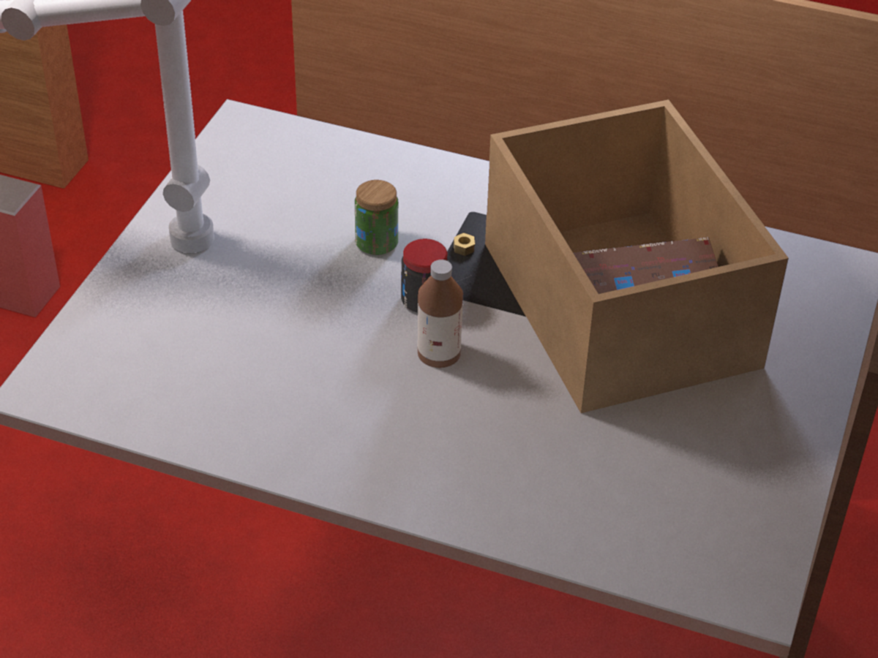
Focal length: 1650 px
Query: what depth is the nut seen at [464, 240] at
Result: It's 267 centimetres away.
Query: Say whether the jar seen at [376, 217] is located less than 100 centimetres from the camera that shot this.
Result: No
Query: Work out how far the bottle seen at [440, 317] is from the camera's viewpoint.
Result: Depth: 239 centimetres.
Query: What is the true 3D distance from the point at [633, 365] to the bottle seen at [440, 317]?
Result: Looks like 29 centimetres.
Query: What's the depth to the point at [633, 365]?
Result: Looks like 237 centimetres.
